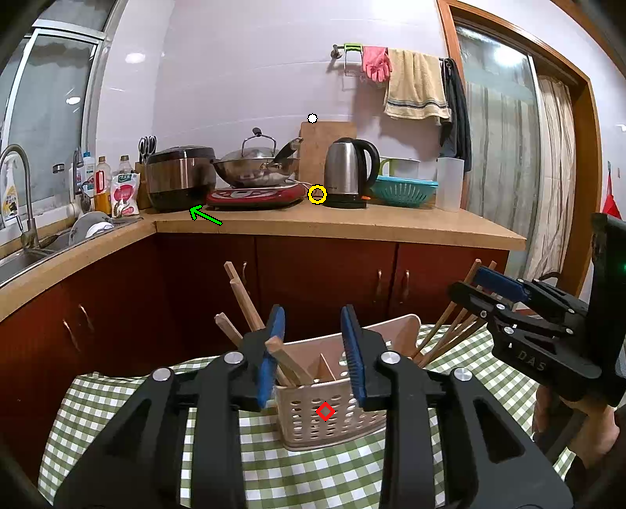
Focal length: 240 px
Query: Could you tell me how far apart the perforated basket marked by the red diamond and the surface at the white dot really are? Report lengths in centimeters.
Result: 112.3
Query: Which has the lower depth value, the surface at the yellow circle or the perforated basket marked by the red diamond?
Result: perforated basket marked by the red diamond
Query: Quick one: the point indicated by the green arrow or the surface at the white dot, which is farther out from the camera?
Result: surface at the white dot
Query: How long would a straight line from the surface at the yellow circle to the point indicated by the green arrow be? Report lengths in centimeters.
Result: 53.1
